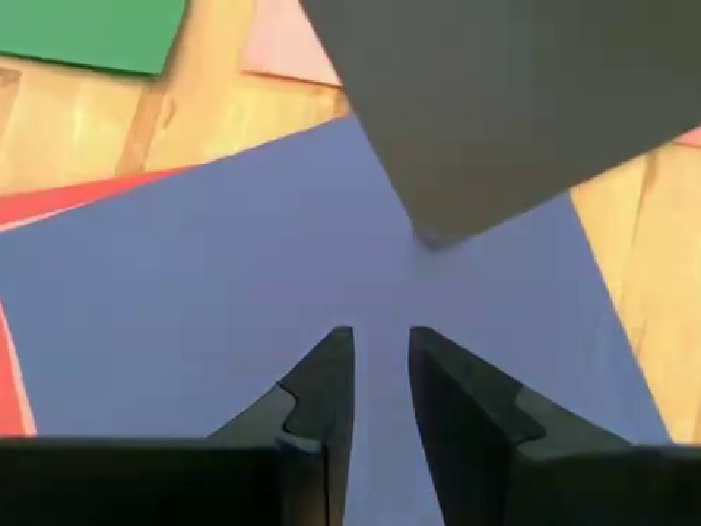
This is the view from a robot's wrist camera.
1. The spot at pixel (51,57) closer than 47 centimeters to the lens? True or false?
True.
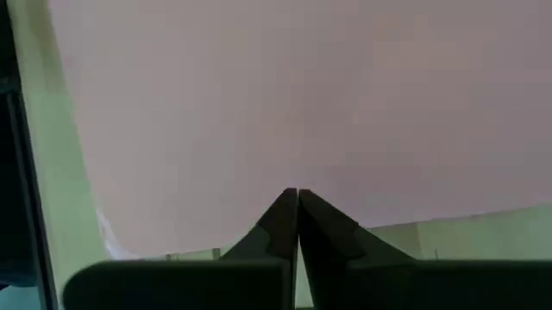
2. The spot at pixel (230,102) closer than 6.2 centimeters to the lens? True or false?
False.
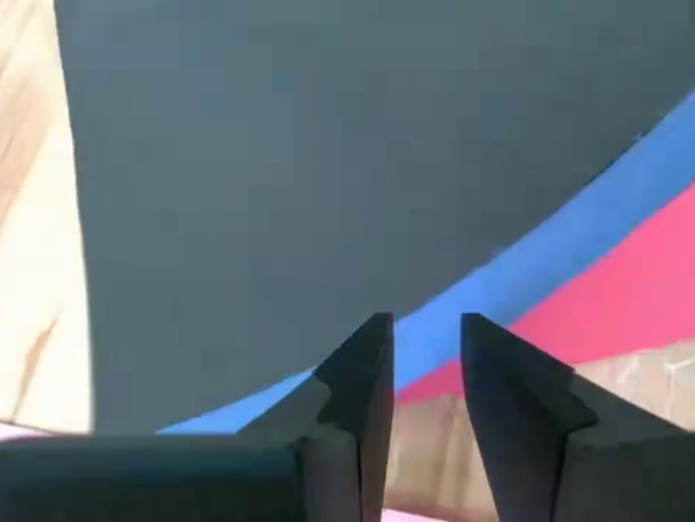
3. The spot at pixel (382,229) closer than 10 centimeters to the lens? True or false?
False.
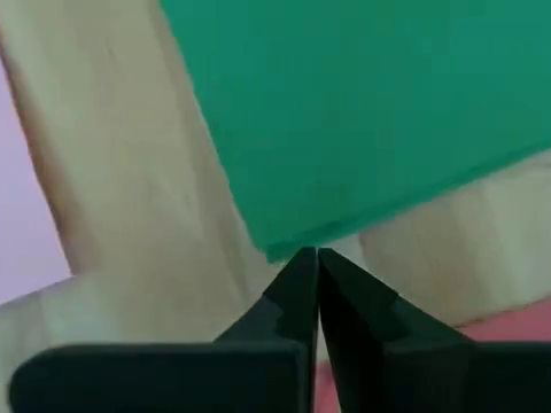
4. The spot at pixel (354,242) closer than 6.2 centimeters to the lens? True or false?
False.
